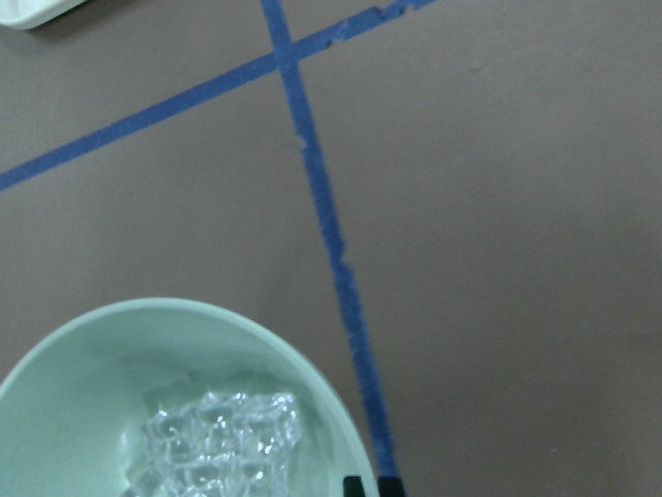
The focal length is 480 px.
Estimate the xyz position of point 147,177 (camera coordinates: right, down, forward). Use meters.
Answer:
(-0.097, -0.036, 0.252)

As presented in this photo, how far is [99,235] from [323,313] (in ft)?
0.433

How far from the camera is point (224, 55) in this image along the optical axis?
0.801 feet

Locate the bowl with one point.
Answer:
[123, 323]

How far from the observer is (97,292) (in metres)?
0.255

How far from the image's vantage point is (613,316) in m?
0.187

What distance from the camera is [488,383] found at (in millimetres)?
198

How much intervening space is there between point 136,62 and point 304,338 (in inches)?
6.87

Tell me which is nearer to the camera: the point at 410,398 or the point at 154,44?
the point at 410,398

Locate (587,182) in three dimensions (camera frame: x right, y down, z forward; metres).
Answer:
(0.103, -0.026, 0.194)

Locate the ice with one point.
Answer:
[217, 446]

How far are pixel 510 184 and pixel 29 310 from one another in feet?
0.854

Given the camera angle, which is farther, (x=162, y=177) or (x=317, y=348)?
(x=162, y=177)

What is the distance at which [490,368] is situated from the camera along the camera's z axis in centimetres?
19.8

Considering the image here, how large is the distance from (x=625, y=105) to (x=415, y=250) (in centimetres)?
10.2

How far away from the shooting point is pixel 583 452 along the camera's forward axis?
0.186m

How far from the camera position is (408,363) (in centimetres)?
20.7

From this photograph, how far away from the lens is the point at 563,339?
19.1cm

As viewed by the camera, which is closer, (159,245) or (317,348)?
(317,348)
